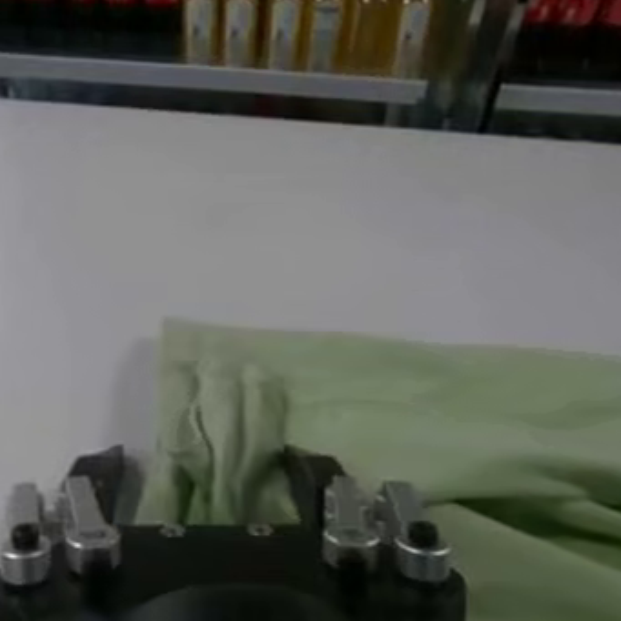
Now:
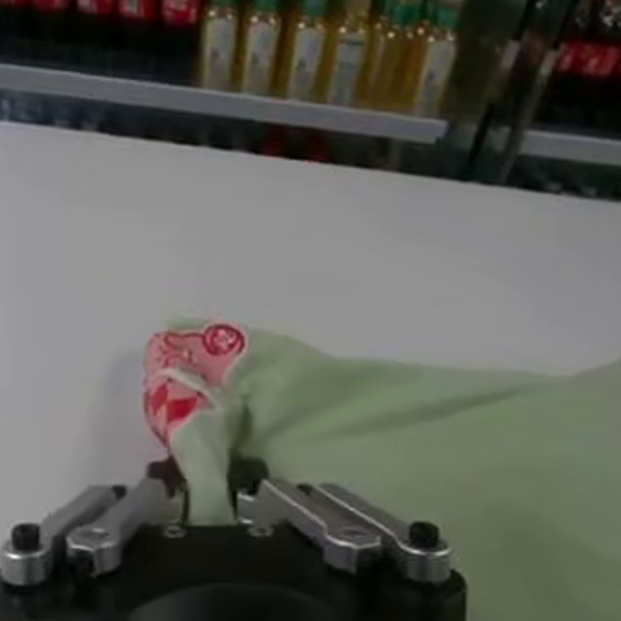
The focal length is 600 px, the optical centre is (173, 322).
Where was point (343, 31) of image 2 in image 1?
[319, 0]
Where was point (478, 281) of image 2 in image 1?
[377, 207]
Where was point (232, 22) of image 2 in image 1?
out of view
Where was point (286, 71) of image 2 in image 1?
[266, 42]
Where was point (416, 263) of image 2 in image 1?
[324, 194]
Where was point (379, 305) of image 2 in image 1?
[277, 227]
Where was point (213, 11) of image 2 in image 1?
out of view
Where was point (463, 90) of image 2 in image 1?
[439, 48]
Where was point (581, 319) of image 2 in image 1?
[465, 234]
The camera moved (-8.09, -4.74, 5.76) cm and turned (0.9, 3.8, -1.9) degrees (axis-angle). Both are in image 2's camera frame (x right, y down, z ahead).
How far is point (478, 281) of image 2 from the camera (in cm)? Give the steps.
Same point in image 1: (377, 207)
Lens distortion: small
Corrected for the turn = (377, 207) rotated by (-0.9, -3.8, 1.9) degrees = (336, 225)
Disparity in x = 336 - 478 = -142 px
Pixels from centre = 336 - 173 = 163 px
Depth = (focal length * move right - pixels from centre * move ahead) / disparity = (600 * (-8.09) - 163 * 5.76) / (-142) = (-4854 - 938.88) / (-142) = -5792.88 / (-142) = 40.8 cm
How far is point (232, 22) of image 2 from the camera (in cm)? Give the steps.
Same point in image 1: out of view, so can't triangulate
Depth ≈ 96.5 cm
